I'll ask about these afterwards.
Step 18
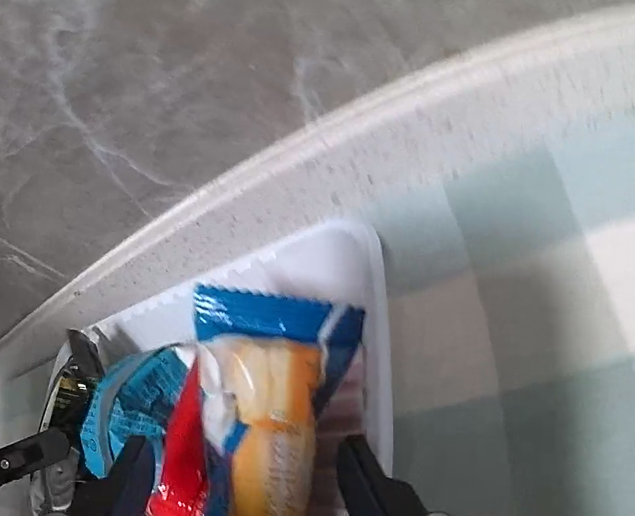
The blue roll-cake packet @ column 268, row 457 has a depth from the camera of 9.6 cm.
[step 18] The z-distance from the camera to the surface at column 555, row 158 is 15.6 cm.
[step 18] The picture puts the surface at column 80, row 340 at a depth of 21.4 cm.
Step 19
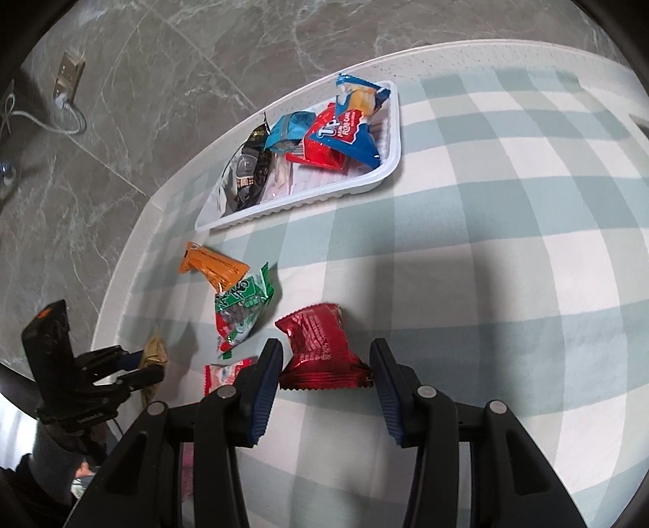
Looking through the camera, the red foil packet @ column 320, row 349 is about 11.8 cm away.
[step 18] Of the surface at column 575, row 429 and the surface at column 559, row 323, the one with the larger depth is the surface at column 559, row 323.
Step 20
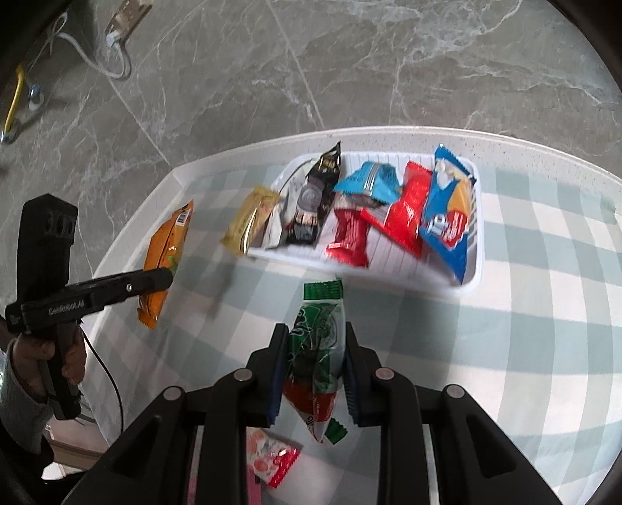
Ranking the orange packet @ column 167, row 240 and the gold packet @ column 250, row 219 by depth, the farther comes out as the gold packet.
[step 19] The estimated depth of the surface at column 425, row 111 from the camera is 21.0 cm.
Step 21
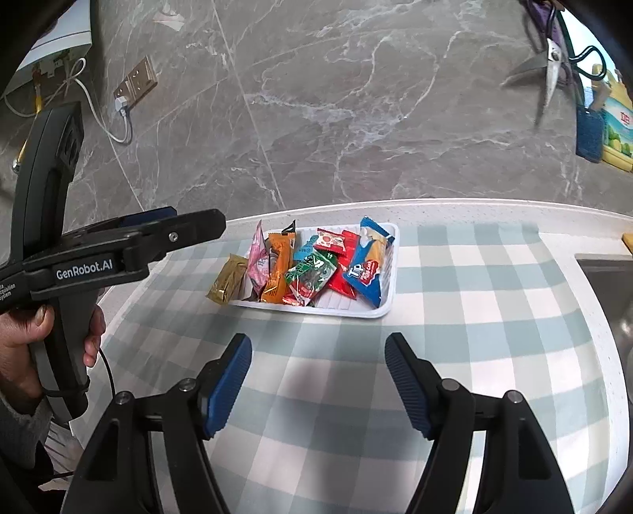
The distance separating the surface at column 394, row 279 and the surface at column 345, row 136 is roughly 23.5 cm.
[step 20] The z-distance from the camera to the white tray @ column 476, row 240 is 17.1 cm.
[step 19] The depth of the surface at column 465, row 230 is 14.2 cm.
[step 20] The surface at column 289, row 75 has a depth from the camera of 25.3 cm.
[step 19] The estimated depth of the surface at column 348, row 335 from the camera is 15.7 cm.
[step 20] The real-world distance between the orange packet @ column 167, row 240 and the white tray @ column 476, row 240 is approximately 28.7 cm.
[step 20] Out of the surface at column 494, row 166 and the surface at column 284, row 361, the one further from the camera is the surface at column 494, row 166.
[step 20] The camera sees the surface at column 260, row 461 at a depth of 14.5 cm.
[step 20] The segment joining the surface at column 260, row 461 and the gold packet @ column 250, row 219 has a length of 24.4 cm.
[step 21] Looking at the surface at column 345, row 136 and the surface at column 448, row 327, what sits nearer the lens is the surface at column 448, row 327.
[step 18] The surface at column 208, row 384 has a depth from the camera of 12.1 cm.
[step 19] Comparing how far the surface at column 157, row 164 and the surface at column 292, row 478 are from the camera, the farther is the surface at column 157, row 164.
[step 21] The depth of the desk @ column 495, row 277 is 28.1 cm.
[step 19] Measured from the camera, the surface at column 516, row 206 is 12.6 cm away.
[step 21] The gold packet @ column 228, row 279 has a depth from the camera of 36.0 cm.
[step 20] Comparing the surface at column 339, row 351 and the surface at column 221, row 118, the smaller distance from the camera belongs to the surface at column 339, row 351.
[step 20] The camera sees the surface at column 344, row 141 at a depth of 31.1 cm.
